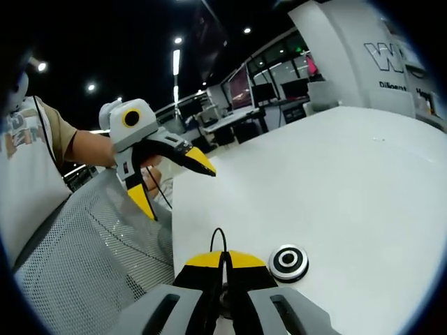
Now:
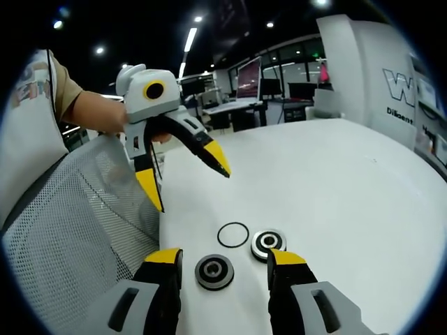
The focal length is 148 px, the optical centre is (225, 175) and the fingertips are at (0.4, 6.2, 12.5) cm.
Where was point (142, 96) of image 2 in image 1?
[122, 126]
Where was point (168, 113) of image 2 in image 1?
[150, 136]
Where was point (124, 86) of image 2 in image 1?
[106, 120]
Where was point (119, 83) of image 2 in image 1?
[102, 119]
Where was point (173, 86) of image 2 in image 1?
[147, 111]
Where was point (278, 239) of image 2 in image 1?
[298, 255]
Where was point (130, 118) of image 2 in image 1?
[117, 147]
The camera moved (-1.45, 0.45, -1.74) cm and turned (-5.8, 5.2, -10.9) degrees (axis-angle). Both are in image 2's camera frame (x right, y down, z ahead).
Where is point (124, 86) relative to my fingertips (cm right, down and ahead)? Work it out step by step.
Match in image 1: (106, 120)
Lens distortion: too large to triangulate
Depth ≈ 13.7 cm
Right of the camera ≈ -13.7 cm
Down from the camera ≈ -12.2 cm
Offset = (right, down, depth) - fingertips = (-13.7, -12.2, 13.7) - (0.4, 6.2, 12.5) = (-14.1, -18.4, 1.2) cm
Is that point where the fingertips would close? no
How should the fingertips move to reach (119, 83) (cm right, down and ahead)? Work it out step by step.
Match in image 1: (102, 119)
Lens distortion: too large to triangulate
Depth ≈ 13.2 cm
Right of the camera ≈ -14.5 cm
Down from the camera ≈ -12.7 cm
Offset = (right, down, depth) - fingertips = (-14.5, -12.7, 13.2) - (0.4, 6.2, 12.5) = (-14.9, -18.9, 0.7) cm
Is that point where the fingertips would close? no
